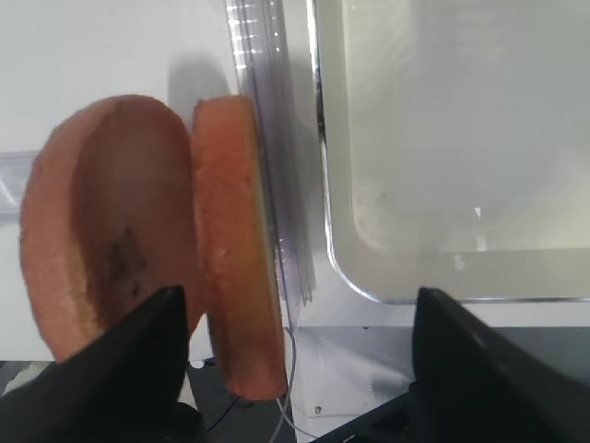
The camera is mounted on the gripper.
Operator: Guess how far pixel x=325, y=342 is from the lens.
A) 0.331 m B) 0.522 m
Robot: B) 0.522 m
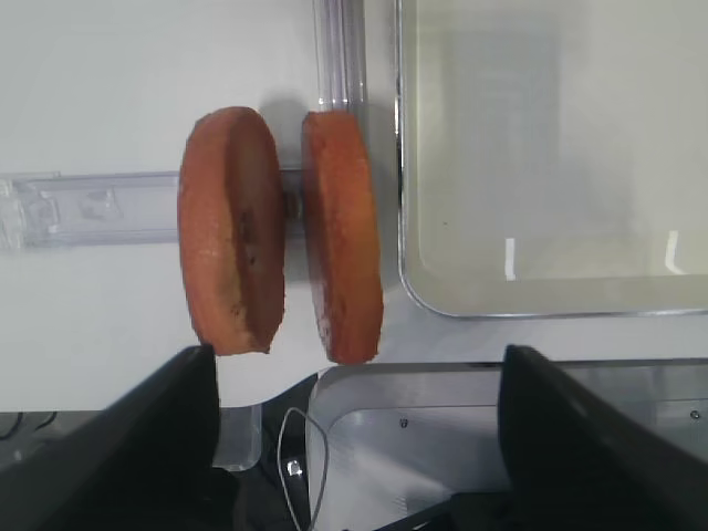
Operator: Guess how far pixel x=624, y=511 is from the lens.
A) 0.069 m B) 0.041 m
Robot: A) 0.069 m
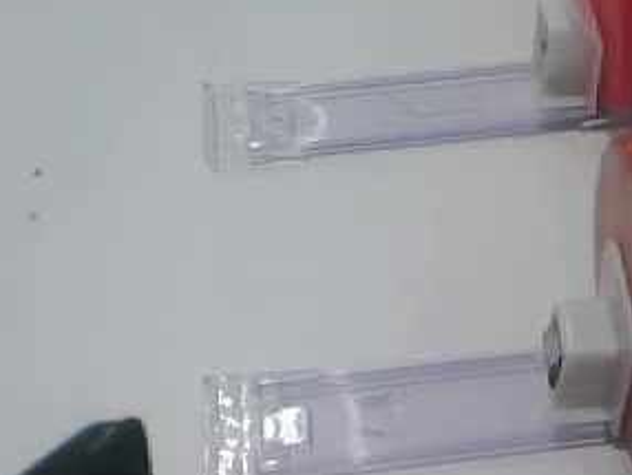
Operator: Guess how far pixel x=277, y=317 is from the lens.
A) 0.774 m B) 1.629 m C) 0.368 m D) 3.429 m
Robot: C) 0.368 m
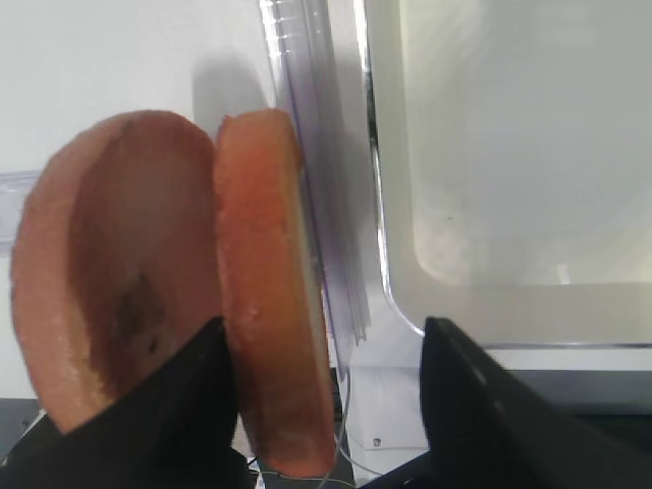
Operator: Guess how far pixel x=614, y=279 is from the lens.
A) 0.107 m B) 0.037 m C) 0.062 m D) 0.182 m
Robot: D) 0.182 m
